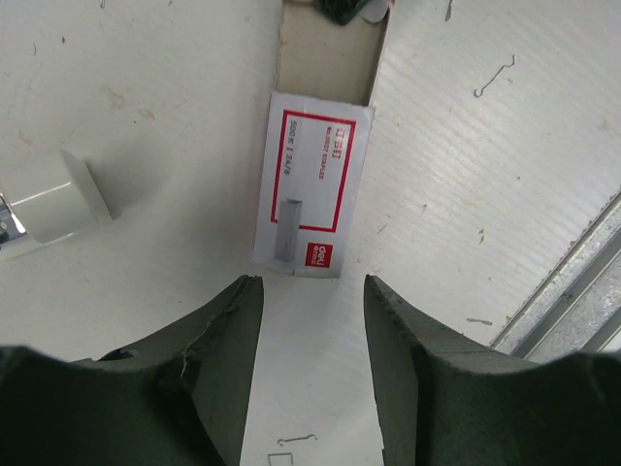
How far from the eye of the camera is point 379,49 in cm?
13.7

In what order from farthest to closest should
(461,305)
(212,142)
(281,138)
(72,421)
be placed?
(461,305), (212,142), (281,138), (72,421)

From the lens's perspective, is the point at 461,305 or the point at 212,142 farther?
the point at 461,305

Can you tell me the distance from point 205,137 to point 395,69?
0.269 feet

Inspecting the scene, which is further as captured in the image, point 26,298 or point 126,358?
point 26,298

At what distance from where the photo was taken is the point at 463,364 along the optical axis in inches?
2.55

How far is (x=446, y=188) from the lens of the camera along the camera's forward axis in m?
0.165

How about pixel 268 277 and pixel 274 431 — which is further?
pixel 274 431

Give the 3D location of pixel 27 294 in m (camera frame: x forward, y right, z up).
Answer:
(0.173, -0.130, -0.027)

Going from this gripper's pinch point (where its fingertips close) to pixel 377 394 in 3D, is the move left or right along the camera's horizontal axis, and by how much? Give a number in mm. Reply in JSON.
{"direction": "right", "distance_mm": 21}

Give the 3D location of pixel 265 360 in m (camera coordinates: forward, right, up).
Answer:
(0.185, -0.022, -0.060)

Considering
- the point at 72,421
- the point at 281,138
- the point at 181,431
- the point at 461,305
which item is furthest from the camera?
the point at 461,305

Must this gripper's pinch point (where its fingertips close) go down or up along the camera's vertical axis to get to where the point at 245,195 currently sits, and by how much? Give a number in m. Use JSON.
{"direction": "up", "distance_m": 0.036}

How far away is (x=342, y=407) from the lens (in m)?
0.194

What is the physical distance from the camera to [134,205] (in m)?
0.164

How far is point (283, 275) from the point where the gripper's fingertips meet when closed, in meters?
0.027

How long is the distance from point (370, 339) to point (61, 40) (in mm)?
163

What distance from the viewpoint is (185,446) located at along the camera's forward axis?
0.072m

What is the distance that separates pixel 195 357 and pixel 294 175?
8.3 cm

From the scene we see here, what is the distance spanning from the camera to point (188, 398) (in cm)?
6.9

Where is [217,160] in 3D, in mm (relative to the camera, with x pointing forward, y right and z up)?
(160, -39, 32)

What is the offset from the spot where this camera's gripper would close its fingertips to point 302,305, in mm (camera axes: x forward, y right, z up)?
(28, -4, -14)

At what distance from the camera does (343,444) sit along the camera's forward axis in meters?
0.200

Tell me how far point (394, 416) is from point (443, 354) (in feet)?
0.094

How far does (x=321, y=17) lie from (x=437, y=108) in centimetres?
5.9

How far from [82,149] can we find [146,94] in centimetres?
3.6

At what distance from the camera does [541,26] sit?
0.489 feet
